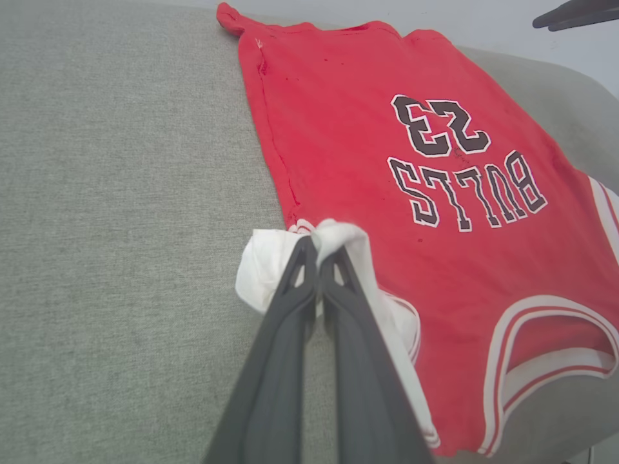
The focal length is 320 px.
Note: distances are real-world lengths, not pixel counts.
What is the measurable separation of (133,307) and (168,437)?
2.81 inches

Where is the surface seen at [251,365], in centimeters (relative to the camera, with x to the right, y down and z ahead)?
(-1.1, 2.6, 6.2)

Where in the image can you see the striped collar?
(552, 341)

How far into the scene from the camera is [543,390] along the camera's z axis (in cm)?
21.2

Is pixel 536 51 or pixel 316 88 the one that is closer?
pixel 316 88

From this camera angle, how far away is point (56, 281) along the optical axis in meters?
0.18

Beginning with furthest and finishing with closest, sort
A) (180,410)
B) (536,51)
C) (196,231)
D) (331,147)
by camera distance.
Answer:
(536,51) > (331,147) > (196,231) > (180,410)

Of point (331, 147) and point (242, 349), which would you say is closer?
point (242, 349)

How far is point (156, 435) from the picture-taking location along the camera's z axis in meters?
0.16

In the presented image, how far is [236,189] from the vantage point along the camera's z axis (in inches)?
9.02

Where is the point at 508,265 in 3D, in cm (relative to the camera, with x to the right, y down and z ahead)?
(15.9, 2.7, 24.1)

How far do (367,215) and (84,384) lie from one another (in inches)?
7.75

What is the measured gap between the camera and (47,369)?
0.541ft

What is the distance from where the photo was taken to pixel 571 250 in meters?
0.26

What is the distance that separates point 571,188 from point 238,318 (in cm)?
33.9

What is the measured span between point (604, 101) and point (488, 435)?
1.985ft

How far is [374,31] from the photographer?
1.247 ft

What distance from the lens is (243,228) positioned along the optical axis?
0.22 m
